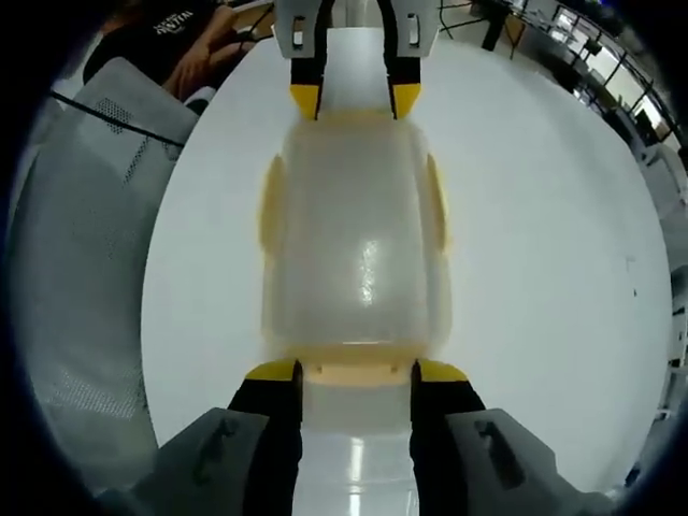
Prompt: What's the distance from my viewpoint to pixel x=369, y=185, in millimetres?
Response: Approximately 152 millimetres.

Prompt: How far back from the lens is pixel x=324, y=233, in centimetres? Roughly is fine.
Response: Approximately 14 centimetres.

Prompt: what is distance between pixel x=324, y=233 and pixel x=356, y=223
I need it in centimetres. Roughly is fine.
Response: Approximately 2 centimetres.

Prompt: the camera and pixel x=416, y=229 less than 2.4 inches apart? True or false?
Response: False.

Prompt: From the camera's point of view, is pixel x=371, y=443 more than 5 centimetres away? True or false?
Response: True.

